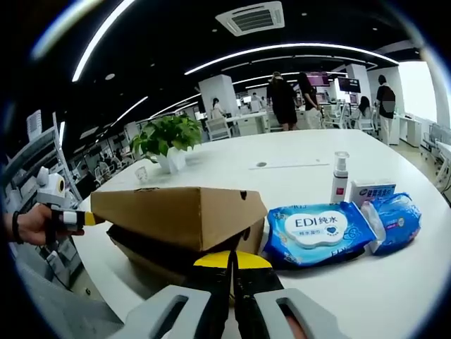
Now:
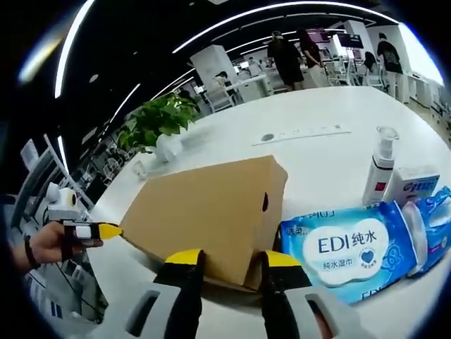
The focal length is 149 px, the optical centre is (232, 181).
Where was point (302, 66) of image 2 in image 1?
[300, 107]
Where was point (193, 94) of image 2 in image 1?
[193, 120]
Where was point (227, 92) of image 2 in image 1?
[226, 123]
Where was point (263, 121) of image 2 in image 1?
[259, 152]
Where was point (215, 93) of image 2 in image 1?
[216, 123]
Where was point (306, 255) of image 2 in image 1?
[286, 228]
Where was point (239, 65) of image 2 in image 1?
[242, 99]
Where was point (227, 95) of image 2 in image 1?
[226, 127]
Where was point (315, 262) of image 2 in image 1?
[293, 232]
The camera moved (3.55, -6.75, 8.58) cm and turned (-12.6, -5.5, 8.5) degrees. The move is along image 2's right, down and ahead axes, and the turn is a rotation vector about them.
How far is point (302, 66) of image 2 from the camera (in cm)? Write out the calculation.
Match in image 1: (300, 107)
Lens distortion: too large to triangulate
Estimated depth ~ 178.6 cm
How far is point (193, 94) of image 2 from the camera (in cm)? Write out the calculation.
Match in image 1: (193, 120)
Lens distortion: too large to triangulate
Estimated depth ~ 480.7 cm
